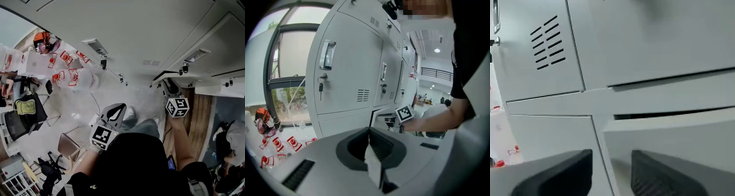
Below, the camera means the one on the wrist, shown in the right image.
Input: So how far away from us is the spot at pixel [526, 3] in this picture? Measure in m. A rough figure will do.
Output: Approx. 0.16 meters.
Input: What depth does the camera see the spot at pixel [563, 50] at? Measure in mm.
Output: Approx. 151 millimeters.
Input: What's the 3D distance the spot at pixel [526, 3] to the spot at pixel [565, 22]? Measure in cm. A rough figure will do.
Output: Approx. 11 centimeters.
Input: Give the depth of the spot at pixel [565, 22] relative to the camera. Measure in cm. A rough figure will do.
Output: Approx. 14 centimeters.
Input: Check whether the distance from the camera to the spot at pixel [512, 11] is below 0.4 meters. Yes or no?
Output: Yes.
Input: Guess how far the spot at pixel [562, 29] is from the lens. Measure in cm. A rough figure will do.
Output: Approx. 14 centimeters.
